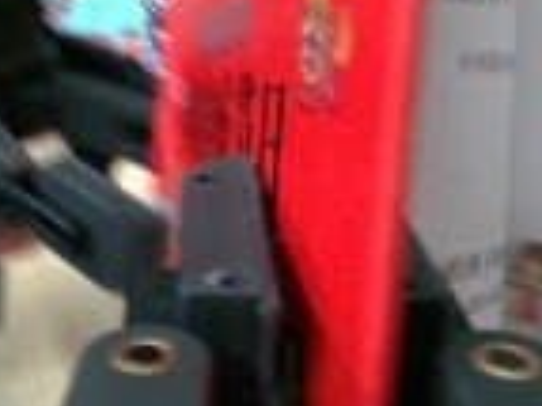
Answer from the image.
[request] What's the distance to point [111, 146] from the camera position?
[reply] 263 mm.
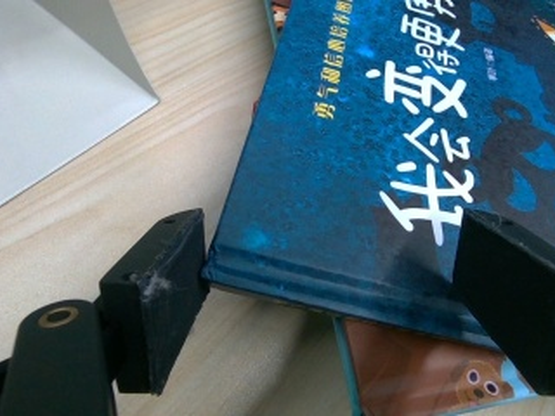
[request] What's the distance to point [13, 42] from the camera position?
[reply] 170 mm.
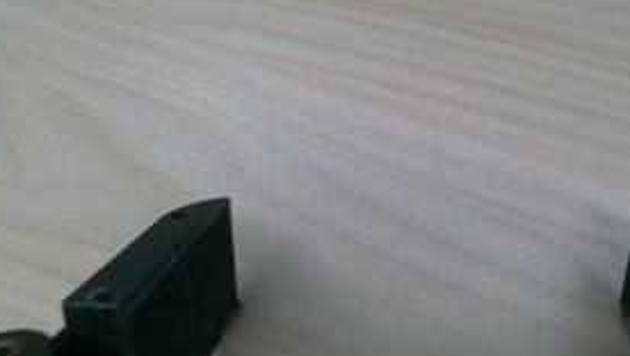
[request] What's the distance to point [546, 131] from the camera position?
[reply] 116 mm.
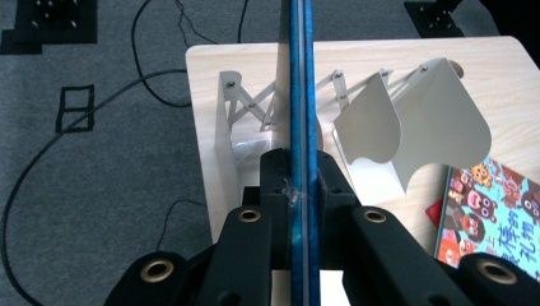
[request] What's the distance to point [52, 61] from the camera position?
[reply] 1108 mm.
